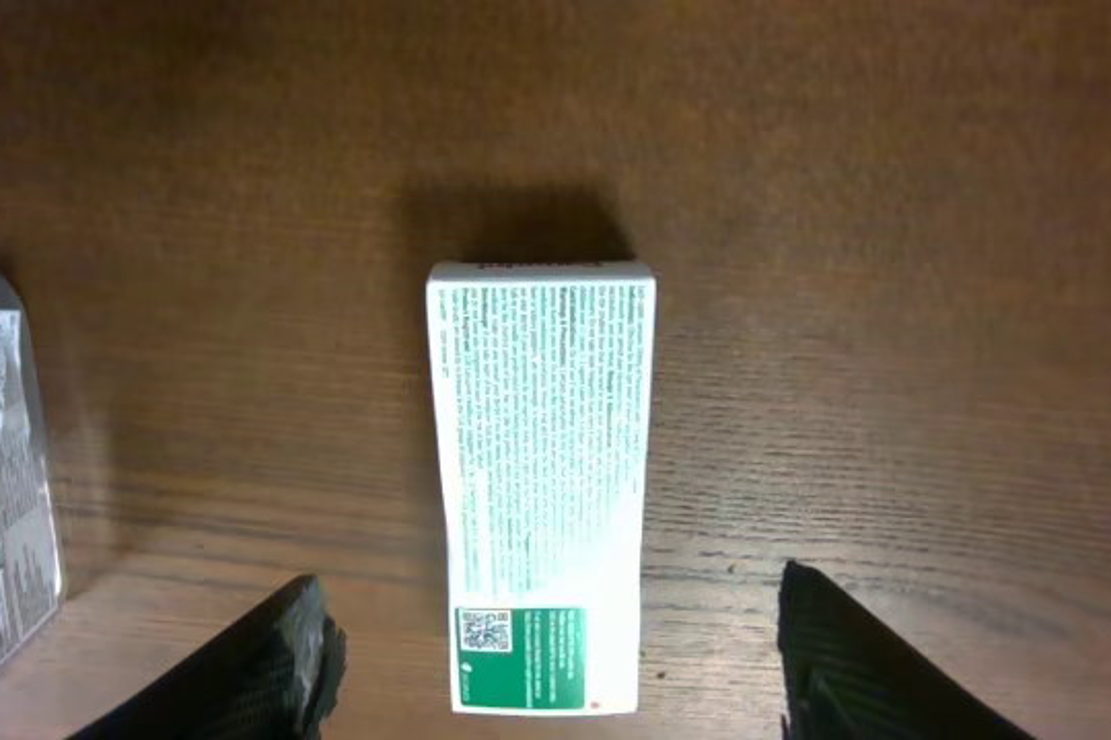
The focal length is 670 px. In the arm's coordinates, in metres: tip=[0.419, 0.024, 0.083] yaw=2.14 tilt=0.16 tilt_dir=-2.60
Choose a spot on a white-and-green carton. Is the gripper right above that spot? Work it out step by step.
White-and-green carton: pixel (540, 327)
Spot straight below the gripper: (526, 440)
Offset right in the picture ≈ 0.003 m
Offset up in the picture ≈ 0.028 m
Picture right, in the arm's axes = (cos(yaw), sin(yaw)) = (cos(2.14), sin(2.14)) = (-0.539, 0.842)
Picture up, in the arm's axes = (-sin(yaw), cos(yaw)) = (-0.842, -0.539)
Move = offset right × picture right + offset up × picture up = 0.003 × (-0.539, 0.842) + 0.028 × (-0.842, -0.539) = (-0.025, -0.013) m
New position = tip + move = (0.419, 0.024) + (-0.025, -0.013) = (0.394, 0.011) m
Length of the move = √((-0.025)² + (-0.013)²) = 0.028 m
Lined up (within 0.02 m)? 0.028 ≥ 0.02, so no
